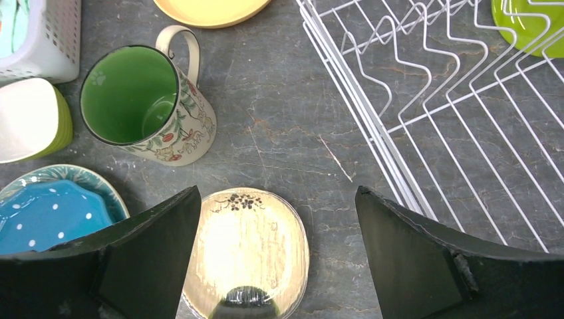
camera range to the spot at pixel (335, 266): 32.2 centimeters.
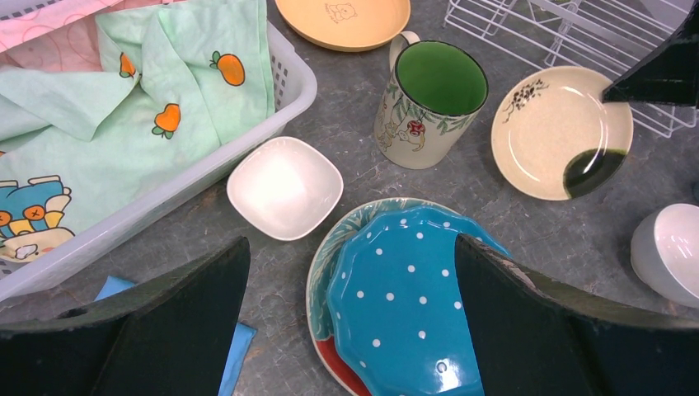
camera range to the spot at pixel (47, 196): 33.9 centimeters.
